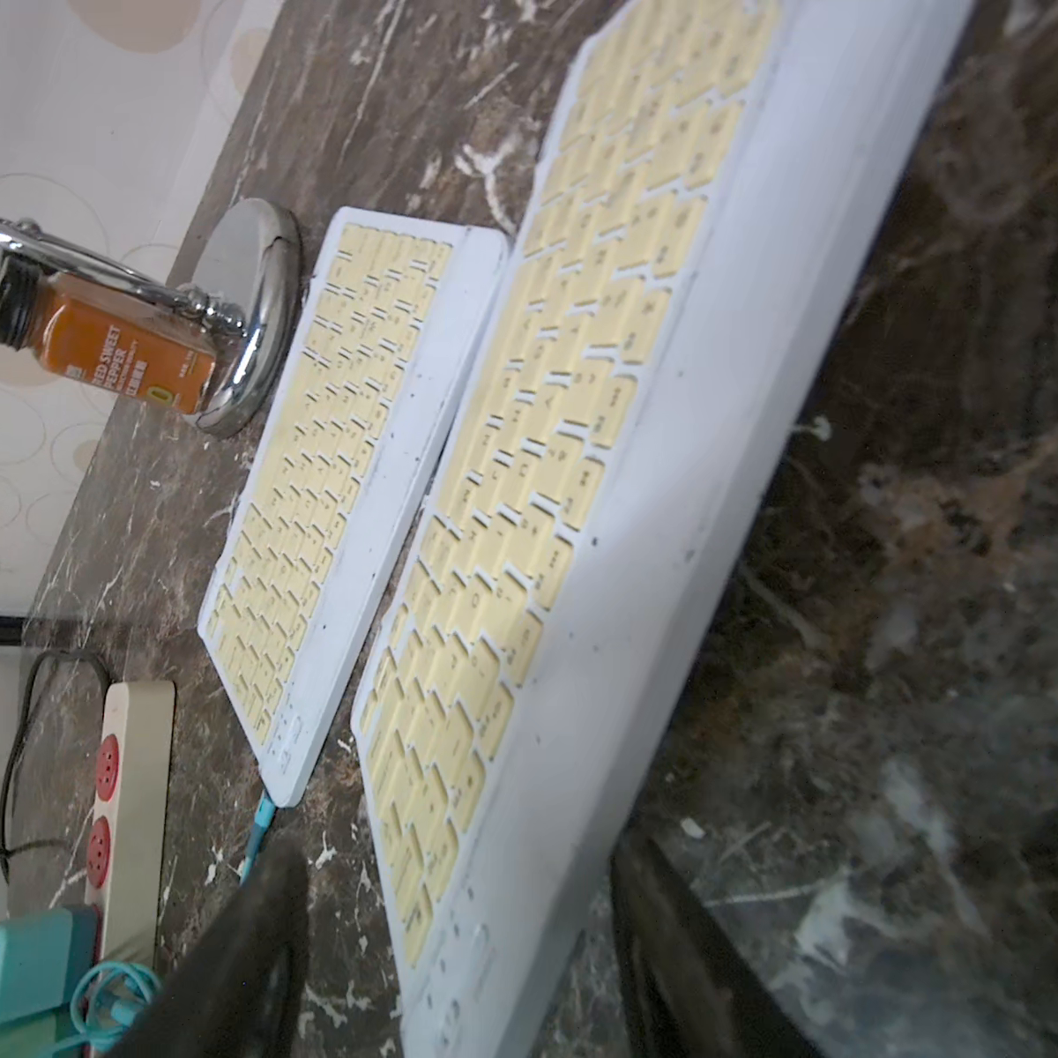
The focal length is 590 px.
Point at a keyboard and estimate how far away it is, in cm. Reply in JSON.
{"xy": [405, 277], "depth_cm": 25.9}
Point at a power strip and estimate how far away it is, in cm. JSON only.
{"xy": [129, 817], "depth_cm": 35.4}
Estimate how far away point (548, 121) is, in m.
0.215
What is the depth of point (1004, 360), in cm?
11.4
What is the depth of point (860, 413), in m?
0.130
